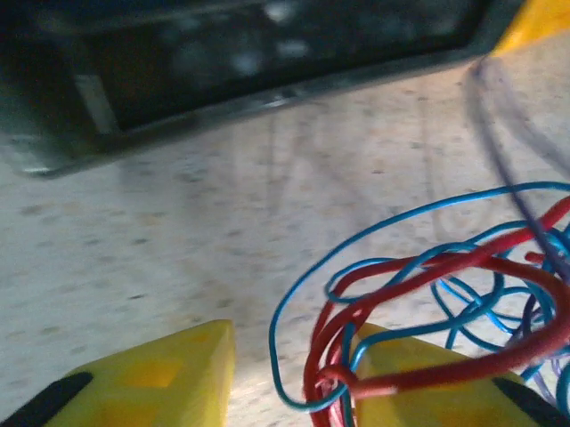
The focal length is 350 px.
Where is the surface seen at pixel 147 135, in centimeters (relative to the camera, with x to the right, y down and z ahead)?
(-2.5, -1.4, 6.3)

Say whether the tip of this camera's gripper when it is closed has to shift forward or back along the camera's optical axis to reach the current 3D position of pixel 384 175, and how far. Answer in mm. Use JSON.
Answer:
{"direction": "forward", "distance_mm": 30}

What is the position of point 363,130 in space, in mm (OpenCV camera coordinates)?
(27, -28, 119)

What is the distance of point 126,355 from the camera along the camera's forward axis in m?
0.071

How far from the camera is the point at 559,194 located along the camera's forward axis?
16.1 centimetres

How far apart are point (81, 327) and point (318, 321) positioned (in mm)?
68

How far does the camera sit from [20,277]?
83 millimetres

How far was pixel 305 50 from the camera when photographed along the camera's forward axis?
0.071 m

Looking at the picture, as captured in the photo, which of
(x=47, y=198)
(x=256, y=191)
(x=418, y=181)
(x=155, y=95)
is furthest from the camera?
(x=418, y=181)

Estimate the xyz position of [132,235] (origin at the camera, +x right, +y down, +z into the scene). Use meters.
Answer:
(-0.041, 0.006, 0.092)

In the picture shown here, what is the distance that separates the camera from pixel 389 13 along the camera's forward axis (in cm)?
7.5

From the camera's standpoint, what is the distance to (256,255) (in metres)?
0.106

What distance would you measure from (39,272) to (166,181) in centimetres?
3.8

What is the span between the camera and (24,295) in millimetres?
84

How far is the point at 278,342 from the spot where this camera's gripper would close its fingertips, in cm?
1.8

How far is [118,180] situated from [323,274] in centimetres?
6.8

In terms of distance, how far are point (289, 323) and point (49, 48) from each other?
9.2cm

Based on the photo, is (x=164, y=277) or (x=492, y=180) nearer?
(x=164, y=277)

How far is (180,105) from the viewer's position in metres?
0.065

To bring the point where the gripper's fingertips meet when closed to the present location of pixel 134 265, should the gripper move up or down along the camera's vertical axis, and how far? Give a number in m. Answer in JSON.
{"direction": "up", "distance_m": 0.020}

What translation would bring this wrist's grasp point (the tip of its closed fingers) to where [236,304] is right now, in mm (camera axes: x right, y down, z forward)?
(-16, -7, 11)

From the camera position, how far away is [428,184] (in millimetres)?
131

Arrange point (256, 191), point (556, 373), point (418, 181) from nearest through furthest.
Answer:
point (256, 191), point (418, 181), point (556, 373)

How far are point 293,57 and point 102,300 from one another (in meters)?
0.076

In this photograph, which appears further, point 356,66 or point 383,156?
point 383,156

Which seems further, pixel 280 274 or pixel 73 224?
pixel 280 274

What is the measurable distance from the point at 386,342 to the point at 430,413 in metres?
0.020
